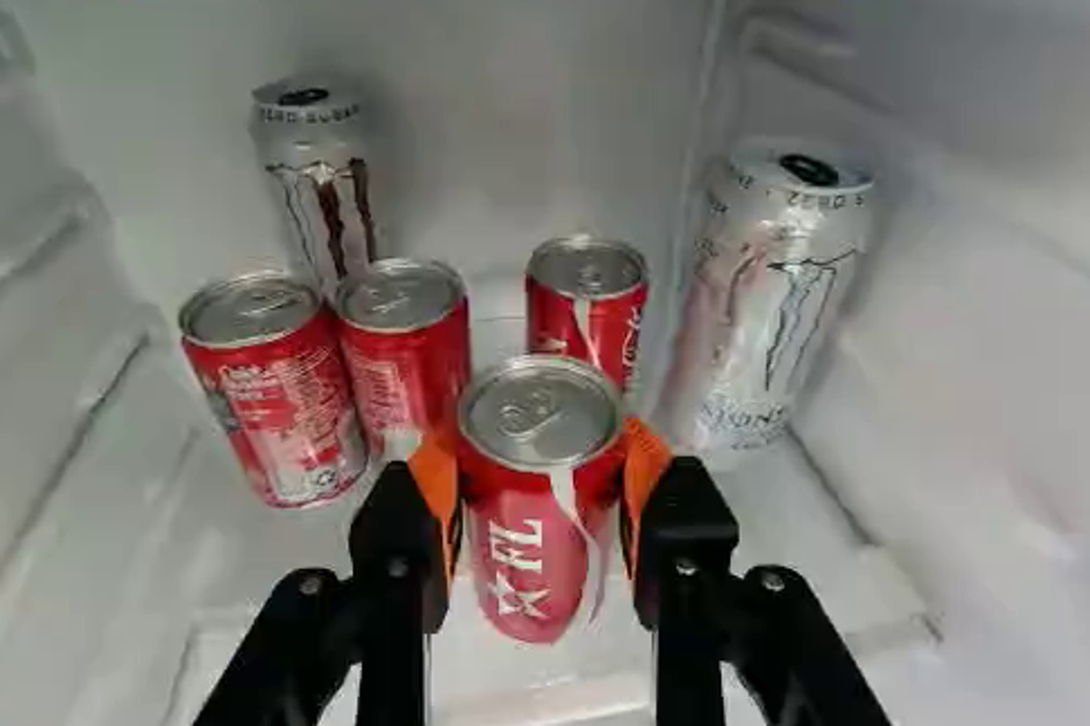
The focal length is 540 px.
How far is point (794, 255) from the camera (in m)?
0.202
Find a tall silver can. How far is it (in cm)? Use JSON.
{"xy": [780, 225], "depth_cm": 19.9}
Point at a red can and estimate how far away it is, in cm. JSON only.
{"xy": [261, 349], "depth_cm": 20.2}
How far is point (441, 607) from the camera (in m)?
0.142
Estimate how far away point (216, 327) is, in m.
0.205
